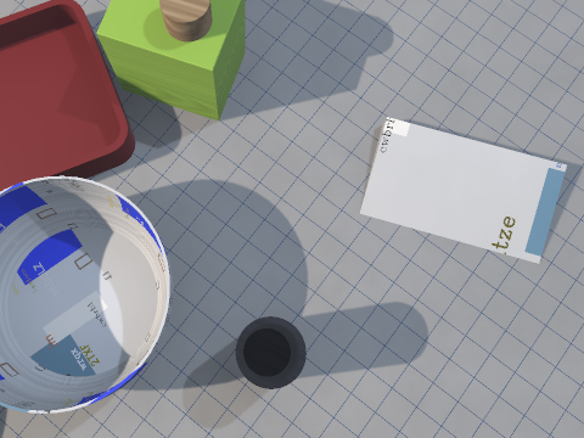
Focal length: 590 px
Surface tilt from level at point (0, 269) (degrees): 66 deg
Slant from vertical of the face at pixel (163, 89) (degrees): 0 deg
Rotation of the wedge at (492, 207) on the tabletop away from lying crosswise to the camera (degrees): 15 deg
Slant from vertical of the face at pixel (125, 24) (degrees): 90 deg
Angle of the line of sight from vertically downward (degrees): 13 deg
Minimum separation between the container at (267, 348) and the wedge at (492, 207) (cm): 9 cm
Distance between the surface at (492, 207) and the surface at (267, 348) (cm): 17 cm
